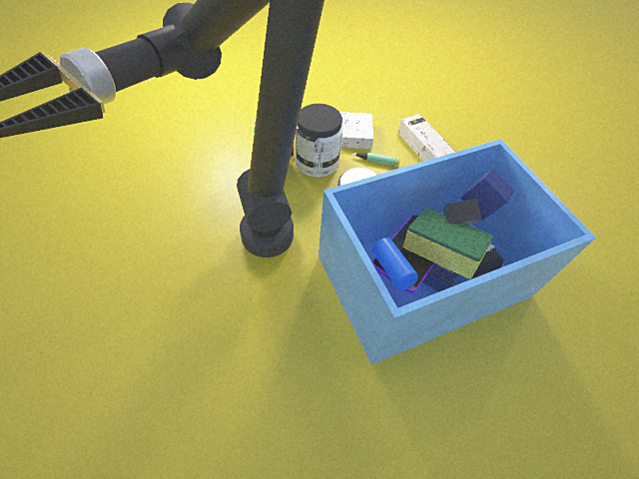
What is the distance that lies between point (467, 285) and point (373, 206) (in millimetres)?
198

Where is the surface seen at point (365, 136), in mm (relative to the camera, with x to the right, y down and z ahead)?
(95, -212, 822)

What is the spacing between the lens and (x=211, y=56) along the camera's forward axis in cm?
54.3

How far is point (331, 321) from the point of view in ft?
2.034

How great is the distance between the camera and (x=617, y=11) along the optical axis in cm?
124.2

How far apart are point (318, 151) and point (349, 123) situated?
0.158m

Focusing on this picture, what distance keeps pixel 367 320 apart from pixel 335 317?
0.314 feet

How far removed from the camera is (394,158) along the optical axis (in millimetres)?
805

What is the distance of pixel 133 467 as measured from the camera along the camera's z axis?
0.499m

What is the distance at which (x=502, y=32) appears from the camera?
3.734ft

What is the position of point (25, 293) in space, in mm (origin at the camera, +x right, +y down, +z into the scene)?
(-456, 84, 623)

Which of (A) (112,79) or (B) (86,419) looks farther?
(B) (86,419)

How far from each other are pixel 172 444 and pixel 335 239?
0.342 meters

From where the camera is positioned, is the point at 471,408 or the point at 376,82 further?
the point at 376,82

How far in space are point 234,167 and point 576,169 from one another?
706mm

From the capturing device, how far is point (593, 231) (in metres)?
0.745

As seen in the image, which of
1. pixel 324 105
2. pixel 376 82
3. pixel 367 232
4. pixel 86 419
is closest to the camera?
pixel 86 419

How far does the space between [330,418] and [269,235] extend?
291 mm

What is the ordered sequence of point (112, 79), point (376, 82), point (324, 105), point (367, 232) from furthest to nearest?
point (376, 82)
point (324, 105)
point (367, 232)
point (112, 79)

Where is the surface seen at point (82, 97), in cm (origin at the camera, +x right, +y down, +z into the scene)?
(-26.6, -16.0, 45.0)

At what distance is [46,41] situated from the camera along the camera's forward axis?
3.313ft

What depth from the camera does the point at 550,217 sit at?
0.568 m
